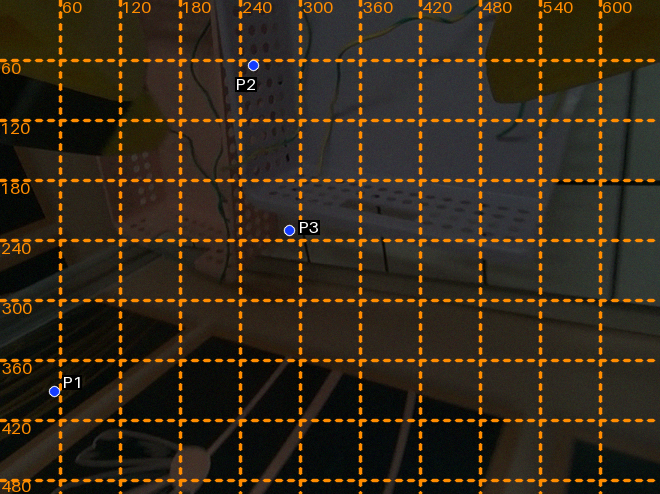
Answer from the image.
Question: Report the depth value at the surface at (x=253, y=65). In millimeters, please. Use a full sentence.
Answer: The camera is separated from the surface at (x=253, y=65) by 377 mm.

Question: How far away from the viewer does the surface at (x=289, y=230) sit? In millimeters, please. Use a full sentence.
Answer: The distance between the lens and the surface at (x=289, y=230) is 520 mm.

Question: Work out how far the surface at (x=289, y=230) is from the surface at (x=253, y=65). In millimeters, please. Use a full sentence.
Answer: The surface at (x=253, y=65) lies at a distance from the surface at (x=289, y=230) of about 198 mm.

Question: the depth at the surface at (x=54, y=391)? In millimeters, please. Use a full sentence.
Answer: The picture puts the surface at (x=54, y=391) at a depth of 444 mm.

